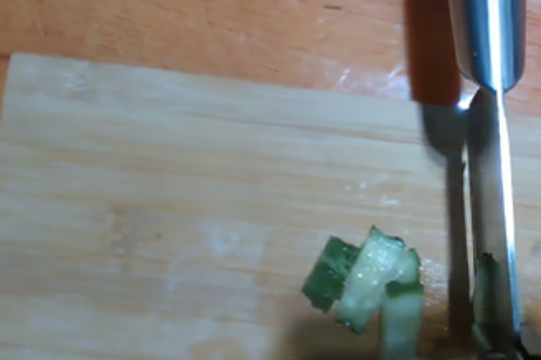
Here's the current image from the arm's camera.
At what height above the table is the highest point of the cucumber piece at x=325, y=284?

1.7 centimeters.

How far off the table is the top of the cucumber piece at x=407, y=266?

1.9 centimeters.

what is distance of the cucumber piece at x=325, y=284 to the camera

28.5 centimeters.

